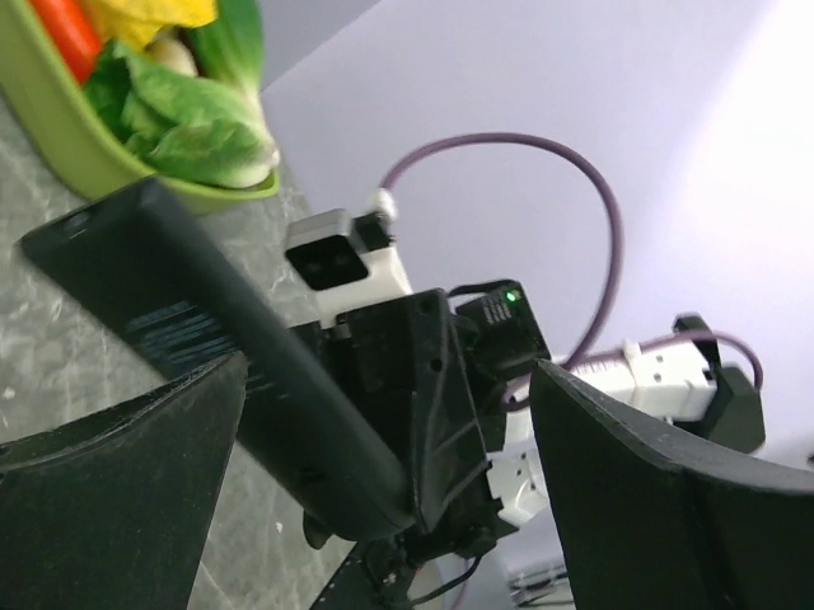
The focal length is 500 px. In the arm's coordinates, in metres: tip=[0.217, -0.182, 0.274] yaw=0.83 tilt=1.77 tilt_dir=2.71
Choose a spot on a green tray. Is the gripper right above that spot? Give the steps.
Green tray: at (74, 142)
Going straight down, the gripper lands: left of the picture
Error right in the picture ~ -0.153 m, ignoring height (the point only appears right of the landing spot because of the viewpoint)
Error up in the picture ~ 0.275 m
Picture right, in the arm's axes = (cos(yaw), sin(yaw)) = (cos(0.83), sin(0.83)) = (0.675, 0.738)
Picture up, in the arm's axes = (-sin(yaw), cos(yaw)) = (-0.738, 0.675)
Move = error right * picture right + error up * picture up = -0.153 * (0.675, 0.738) + 0.275 * (-0.738, 0.675) = (-0.306, 0.073) m
Target = tip + move = (0.217, -0.182) + (-0.306, 0.073) = (-0.089, -0.109) m
Distance to move = sqrt((-0.306)**2 + 0.073**2) = 0.315 m
Lined up (within 0.02 m)? 0.315 >= 0.02, so no
